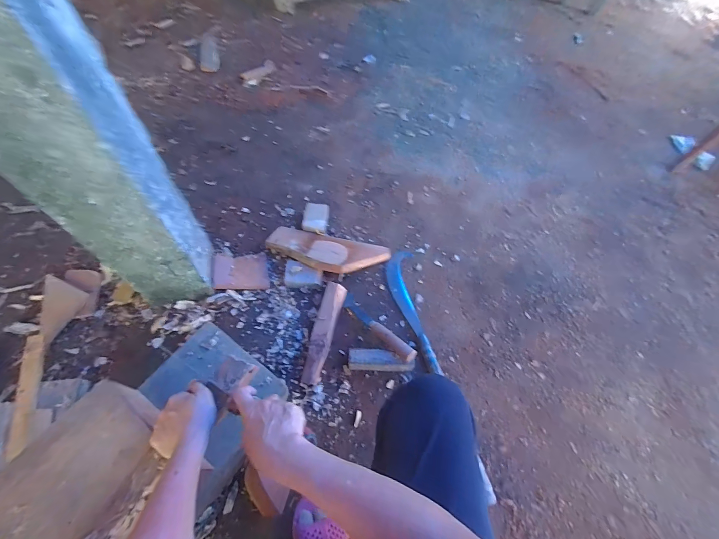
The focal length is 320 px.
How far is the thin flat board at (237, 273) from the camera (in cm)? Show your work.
Edge pixels: (211, 273), (268, 272)
Physical span ≈ 15.4 cm
Span in pixels = √((268 − 211)² + (273 − 272)²) = 57 px
Depth = focal length × physical span ÷ span in pixels = 320 × 15.4 ÷ 57 = 86.5 cm
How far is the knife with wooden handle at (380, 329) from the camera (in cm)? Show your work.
Edge pixels: (346, 295), (414, 360)
Physical span ≈ 24.1 cm
Span in pixels = √((414 − 346)² + (360 − 295)²) = 94 px
Depth = focal length × physical span ÷ span in pixels = 320 × 24.1 ÷ 94 = 82.0 cm
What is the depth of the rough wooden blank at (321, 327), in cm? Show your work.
Edge pixels: (338, 283), (306, 384)
Physical span ≈ 27.3 cm
Span in pixels = √((338 − 306)² + (384 − 283)²) = 106 px
Depth = focal length × physical span ÷ span in pixels = 320 × 27.3 ÷ 106 = 82.4 cm
